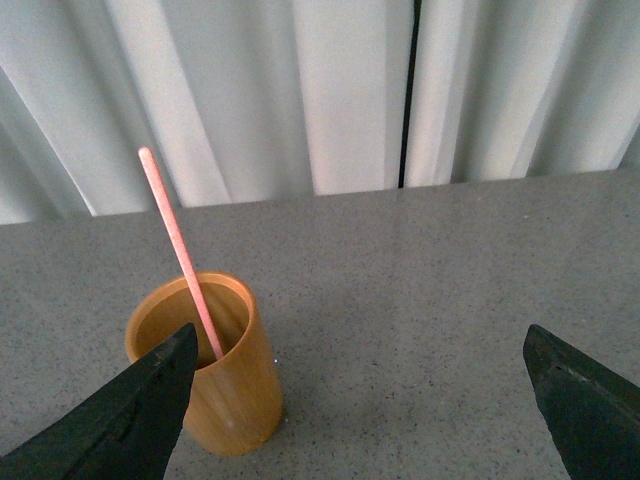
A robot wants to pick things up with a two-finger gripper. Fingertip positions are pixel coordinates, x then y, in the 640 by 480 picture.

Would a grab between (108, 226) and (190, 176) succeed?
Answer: No

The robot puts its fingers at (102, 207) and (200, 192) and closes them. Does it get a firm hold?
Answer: No

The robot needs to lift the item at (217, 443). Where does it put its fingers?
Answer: [[135, 388], [272, 335]]

